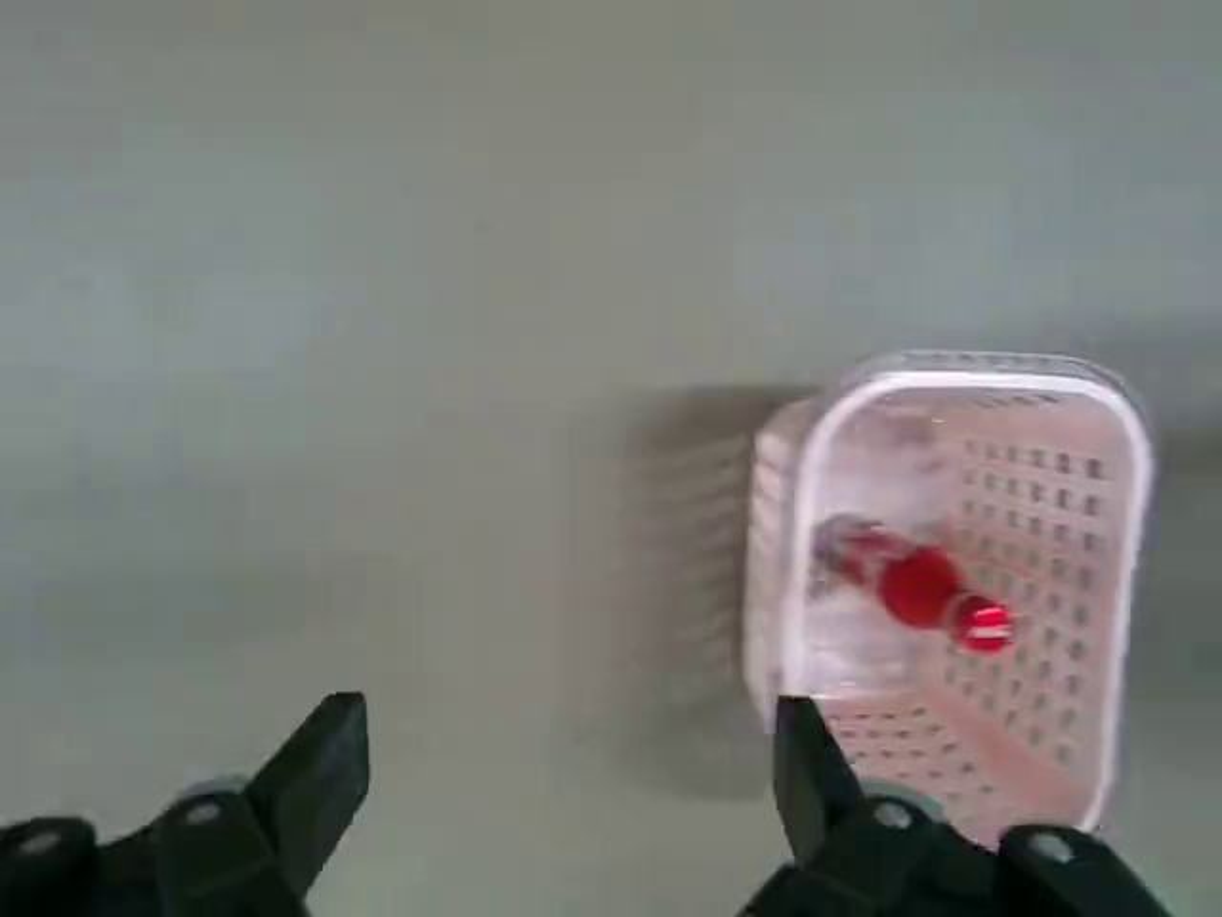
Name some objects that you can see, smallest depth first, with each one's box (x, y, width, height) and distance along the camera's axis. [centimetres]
- red bottle: [815, 516, 199, 137], 41.3 cm
- pink plastic basket: [743, 353, 410, 491], 45.7 cm

